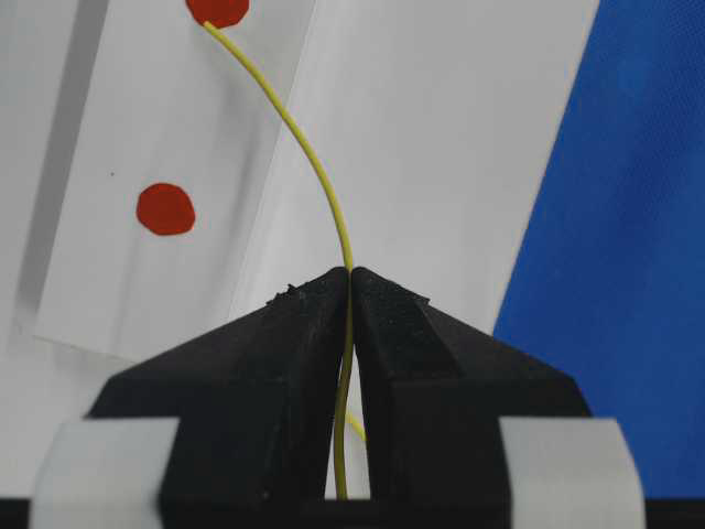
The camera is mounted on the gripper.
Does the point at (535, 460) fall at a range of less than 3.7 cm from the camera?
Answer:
No
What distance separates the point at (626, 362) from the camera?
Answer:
Approximately 25.5 cm
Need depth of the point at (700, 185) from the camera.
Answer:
Approximately 24.6 cm
